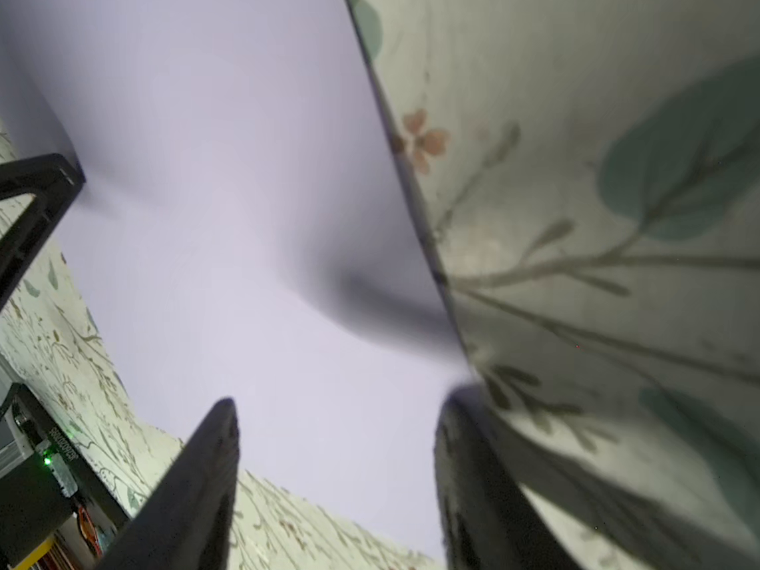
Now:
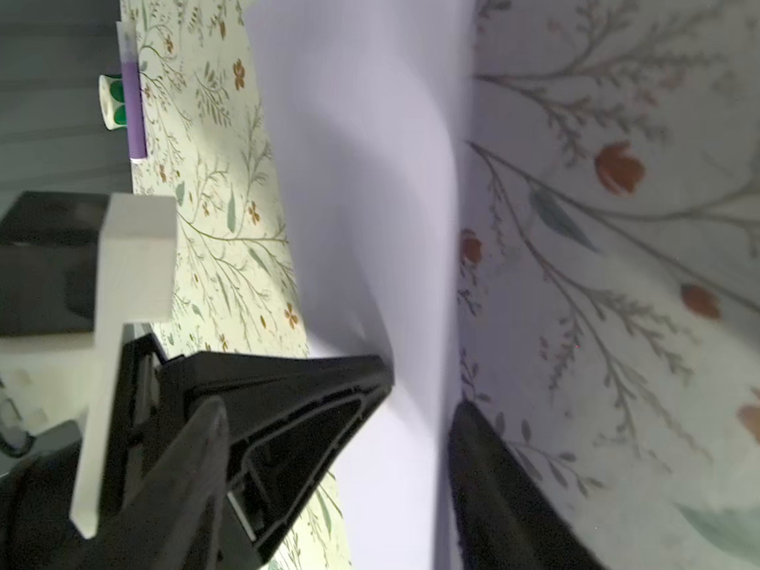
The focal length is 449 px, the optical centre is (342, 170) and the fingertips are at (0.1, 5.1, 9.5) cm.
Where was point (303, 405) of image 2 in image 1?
out of view
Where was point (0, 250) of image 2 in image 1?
out of view
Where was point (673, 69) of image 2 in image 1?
out of view
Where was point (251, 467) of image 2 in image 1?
out of view
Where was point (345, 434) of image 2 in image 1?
[29, 239]
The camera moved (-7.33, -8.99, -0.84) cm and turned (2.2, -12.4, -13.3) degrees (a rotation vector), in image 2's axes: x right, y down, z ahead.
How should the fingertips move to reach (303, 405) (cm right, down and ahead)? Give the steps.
Match in image 1: out of view, so can't triangulate
Depth ≈ 16.1 cm
Right of the camera ≈ -1.4 cm
Down from the camera ≈ 7.9 cm
Offset = (right, down, depth) − fingertips = (-1.4, 7.9, 16.1) − (0.1, 5.1, 9.5) = (-1.5, 2.8, 6.6) cm
Is that point where the fingertips would close? no
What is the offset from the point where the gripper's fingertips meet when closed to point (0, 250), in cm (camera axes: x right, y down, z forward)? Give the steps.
Match in image 1: out of view, so can't triangulate
Depth ≈ 11.2 cm
Right of the camera = (x − centre x) × depth / focal length = (0 − 342) × 11.2 / 449 = -8.5 cm
Down from the camera = (y − centre y) × depth / focal length = (250 − 170) × 11.2 / 449 = 2.0 cm
Offset = (right, down, depth) − fingertips = (-8.5, 2.0, 11.2) − (0.1, 5.1, 9.5) = (-8.6, -3.1, 1.7) cm
Is that point where the fingertips would close? no
